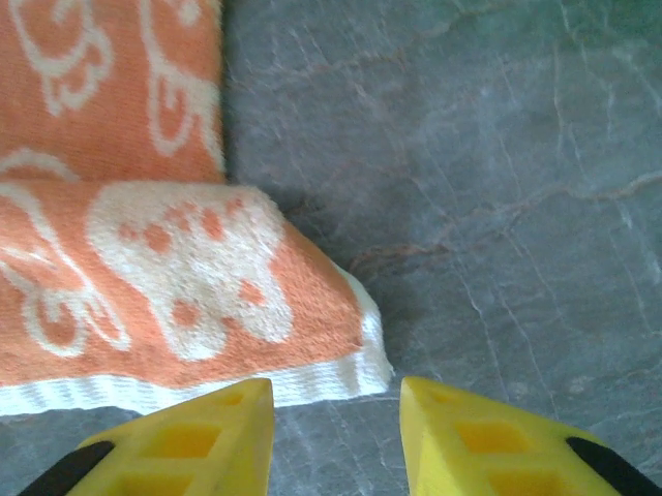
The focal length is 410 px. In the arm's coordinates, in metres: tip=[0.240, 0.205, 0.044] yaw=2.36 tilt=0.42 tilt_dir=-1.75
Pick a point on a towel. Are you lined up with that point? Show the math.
Towel: at (208, 280)
Spot straight below the gripper: (357, 358)
Error right in the picture: about -0.042 m
Error up in the picture: about 0.021 m
Picture right, in the arm's axes = (cos(yaw), sin(yaw)) = (cos(2.36), sin(2.36)) = (-0.710, 0.704)
Picture up, in the arm's axes = (-sin(yaw), cos(yaw)) = (-0.704, -0.710)
Move = error right * picture right + error up * picture up = -0.042 * (-0.710, 0.704) + 0.021 * (-0.704, -0.710) = (0.015, -0.044) m
Target = tip + move = (0.240, 0.205) + (0.015, -0.044) = (0.255, 0.161) m
Length of the move = sqrt(0.015^2 + (-0.044)^2) = 0.046 m
Lined up (within 0.02 m)? 0.046 >= 0.02, so no
